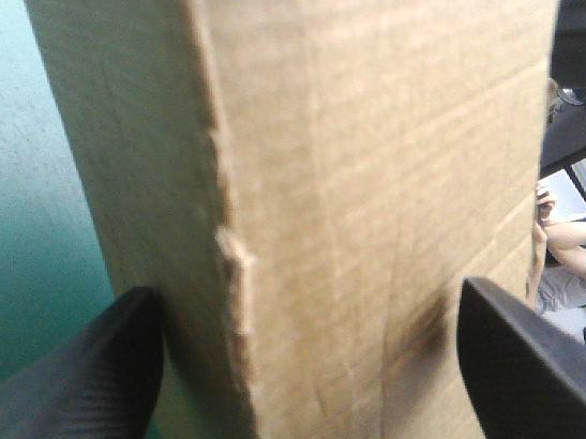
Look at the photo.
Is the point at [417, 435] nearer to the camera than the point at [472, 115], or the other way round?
the point at [472, 115]

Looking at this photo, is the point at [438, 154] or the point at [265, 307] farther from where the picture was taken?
the point at [438, 154]

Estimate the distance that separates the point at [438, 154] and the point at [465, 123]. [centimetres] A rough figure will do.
1 cm

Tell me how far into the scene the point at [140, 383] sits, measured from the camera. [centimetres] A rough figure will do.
11 cm

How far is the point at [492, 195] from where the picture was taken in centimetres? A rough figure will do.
13 cm

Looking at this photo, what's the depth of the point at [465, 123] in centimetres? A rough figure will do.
11 cm

